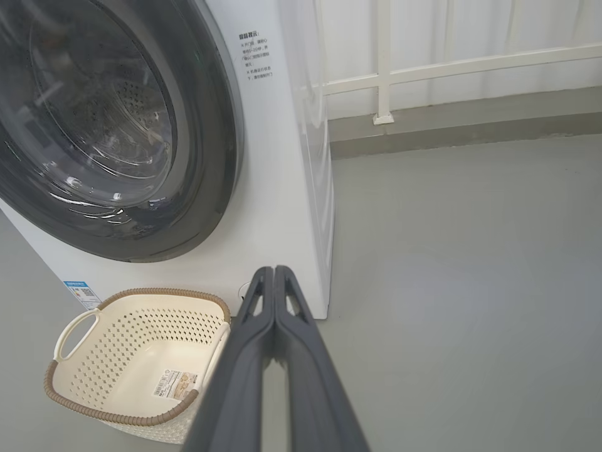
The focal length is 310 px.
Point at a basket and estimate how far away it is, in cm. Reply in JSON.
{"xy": [79, 383], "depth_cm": 50.2}
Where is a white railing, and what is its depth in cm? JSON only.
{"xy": [458, 63], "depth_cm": 95.7}
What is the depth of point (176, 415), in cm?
35.4
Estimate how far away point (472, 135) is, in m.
0.993
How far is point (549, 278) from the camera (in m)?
0.549
